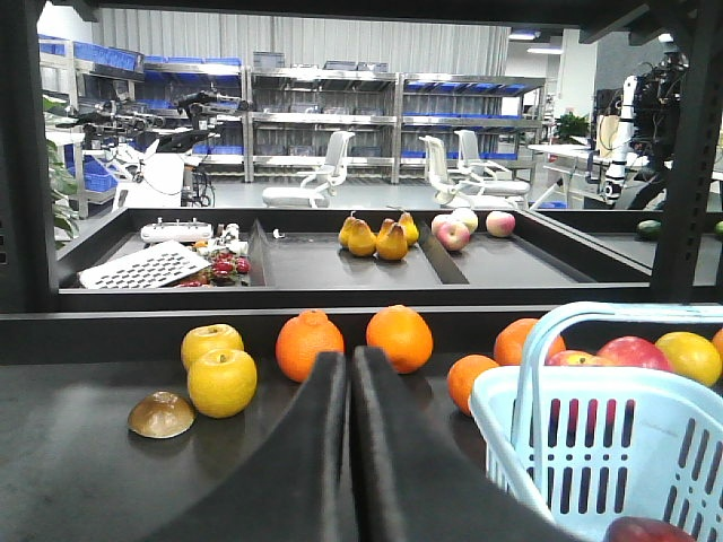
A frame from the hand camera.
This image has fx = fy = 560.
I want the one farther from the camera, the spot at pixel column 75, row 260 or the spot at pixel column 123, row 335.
spot at pixel column 75, row 260
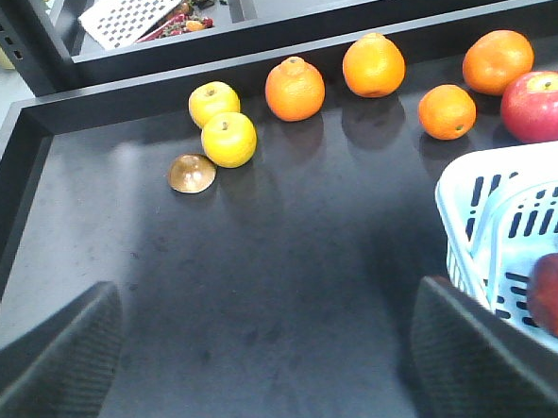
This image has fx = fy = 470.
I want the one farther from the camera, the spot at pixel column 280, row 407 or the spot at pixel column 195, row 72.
spot at pixel column 195, row 72
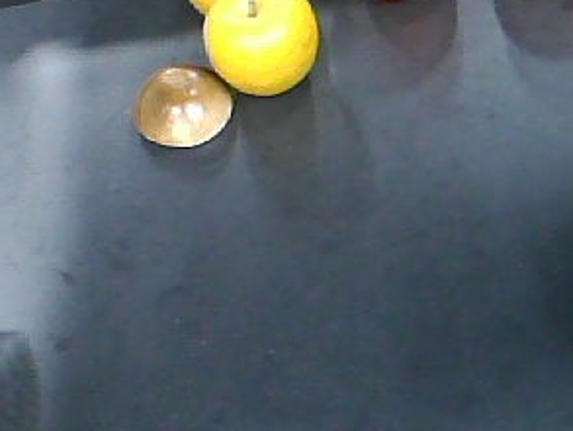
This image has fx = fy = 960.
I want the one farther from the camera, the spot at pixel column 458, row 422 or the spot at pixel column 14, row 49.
spot at pixel column 14, row 49
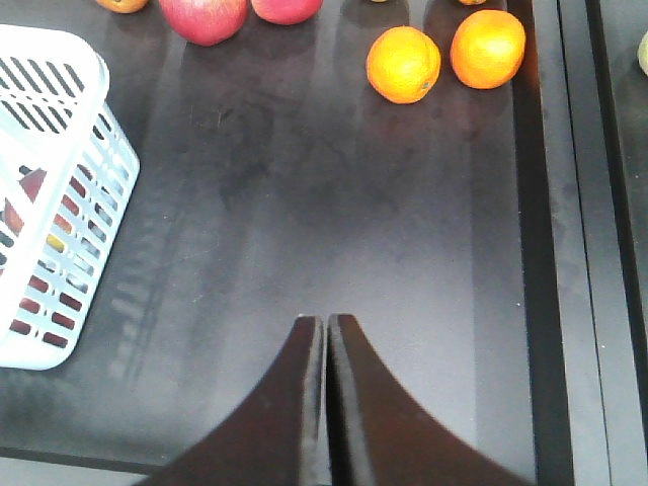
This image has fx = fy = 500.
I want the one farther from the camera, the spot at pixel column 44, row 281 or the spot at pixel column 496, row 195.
spot at pixel column 496, row 195
